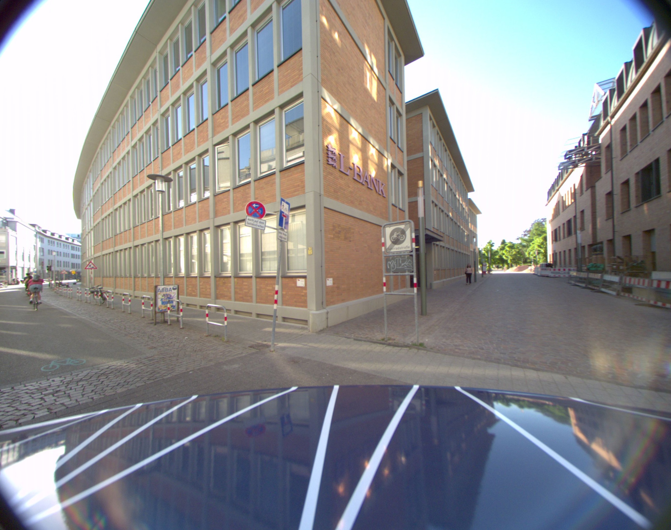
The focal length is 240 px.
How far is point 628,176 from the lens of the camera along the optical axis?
15.7 meters

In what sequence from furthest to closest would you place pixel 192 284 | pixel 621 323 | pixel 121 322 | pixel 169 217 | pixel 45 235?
pixel 45 235 → pixel 169 217 → pixel 192 284 → pixel 121 322 → pixel 621 323

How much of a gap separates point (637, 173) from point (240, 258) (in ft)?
78.3

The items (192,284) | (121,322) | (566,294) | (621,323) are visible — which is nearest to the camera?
(621,323)

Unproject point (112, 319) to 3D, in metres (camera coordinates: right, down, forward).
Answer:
(-8.68, 2.02, 9.13)

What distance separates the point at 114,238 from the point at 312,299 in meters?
20.6

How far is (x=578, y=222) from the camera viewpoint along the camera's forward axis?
26.3 metres

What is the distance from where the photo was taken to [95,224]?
23567 millimetres

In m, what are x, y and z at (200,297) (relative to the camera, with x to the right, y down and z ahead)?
(-5.86, 1.28, 10.16)

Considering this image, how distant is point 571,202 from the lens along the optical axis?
94.9 ft

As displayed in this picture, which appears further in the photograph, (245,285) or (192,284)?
(192,284)

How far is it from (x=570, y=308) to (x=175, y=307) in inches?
556

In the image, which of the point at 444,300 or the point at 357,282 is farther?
the point at 444,300

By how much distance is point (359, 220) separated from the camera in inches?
330

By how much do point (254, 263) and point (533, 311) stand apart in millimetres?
10021

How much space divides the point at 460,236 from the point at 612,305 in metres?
20.7

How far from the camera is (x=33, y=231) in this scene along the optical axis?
2588 inches

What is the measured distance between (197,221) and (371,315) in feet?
26.9

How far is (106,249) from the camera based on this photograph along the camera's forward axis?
20.5 m

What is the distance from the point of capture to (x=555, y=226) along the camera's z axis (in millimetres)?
37769

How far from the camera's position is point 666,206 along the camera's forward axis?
12.2 m

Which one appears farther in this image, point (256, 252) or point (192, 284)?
point (192, 284)

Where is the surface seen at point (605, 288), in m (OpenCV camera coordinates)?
(14.02, 1.11, 12.30)
